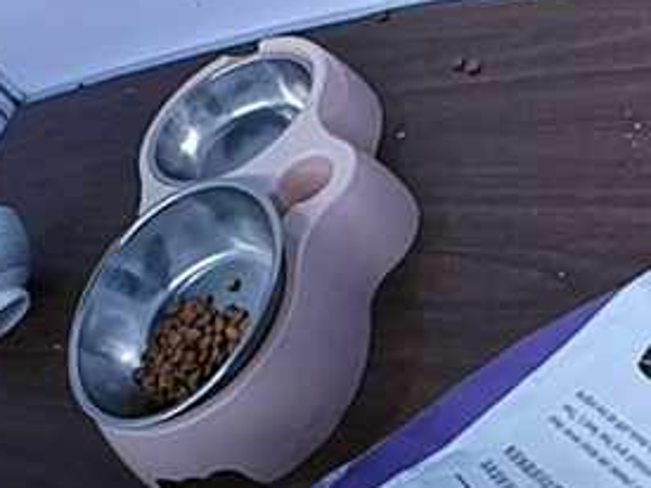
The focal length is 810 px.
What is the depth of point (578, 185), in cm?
38.9
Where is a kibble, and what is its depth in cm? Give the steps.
Position in the image: (197, 332)
Edges: (146, 399), (218, 308)
Span in the image = sqrt((218 - 146)^2 + (399 - 308)^2) = 116 px
Real span: about 6.1 cm
Distance from the camera = focal length * real span / span in the image = 810 * 6.1 / 116 = 42.6 cm
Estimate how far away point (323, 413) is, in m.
0.38
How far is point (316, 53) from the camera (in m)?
0.46
